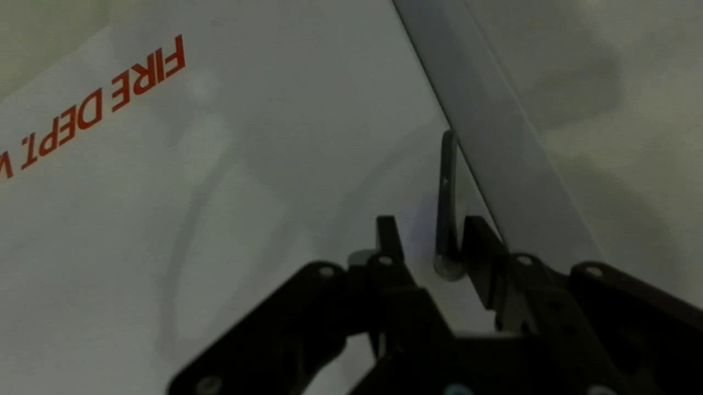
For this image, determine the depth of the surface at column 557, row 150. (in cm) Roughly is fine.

29 cm.

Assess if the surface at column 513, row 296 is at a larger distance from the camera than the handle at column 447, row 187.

No.

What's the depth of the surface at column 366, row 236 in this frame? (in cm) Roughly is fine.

22 cm.

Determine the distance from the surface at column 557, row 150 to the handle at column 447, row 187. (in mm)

149 mm.

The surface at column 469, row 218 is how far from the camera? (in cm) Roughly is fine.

16 cm.

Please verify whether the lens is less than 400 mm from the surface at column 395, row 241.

Yes.

